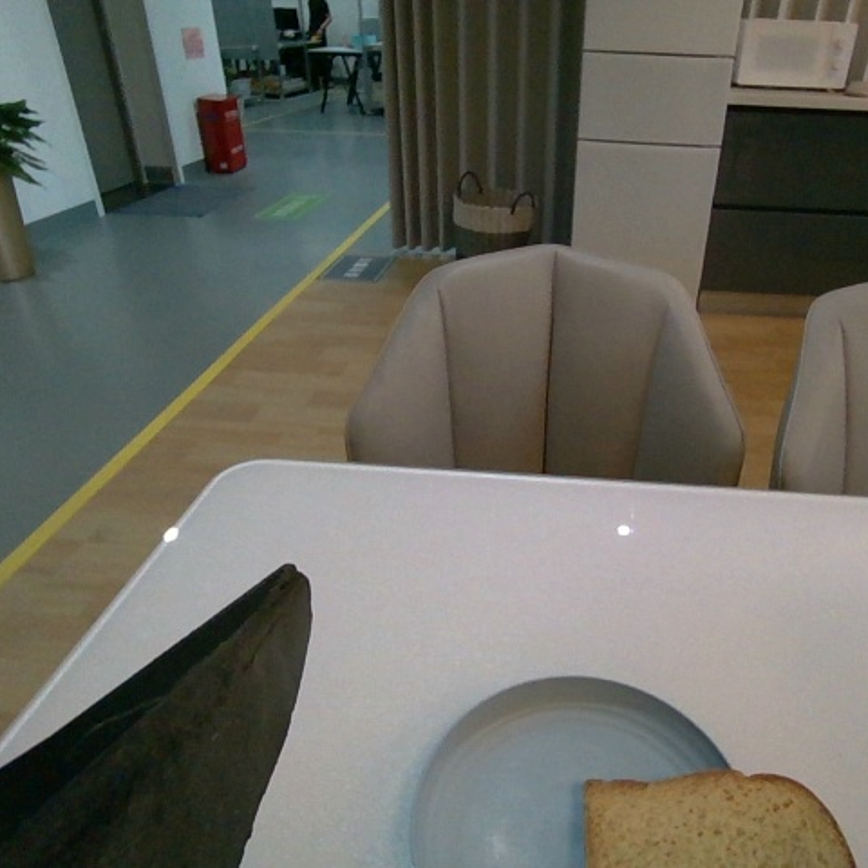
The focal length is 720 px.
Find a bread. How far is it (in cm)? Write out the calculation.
Pixel: (720, 823)
Edges: (584, 819), (832, 819)
Apparent size = 832 - 584 = 248 px
Physical size ≈ 13.5 cm
Distance from the camera = focal length * physical size / apparent size = 720 * 13.5 / 248 = 39.2 cm
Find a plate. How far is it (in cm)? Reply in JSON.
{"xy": [519, 776], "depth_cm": 45.5}
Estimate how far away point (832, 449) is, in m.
0.847
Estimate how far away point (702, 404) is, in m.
0.856
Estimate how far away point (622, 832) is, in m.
0.396
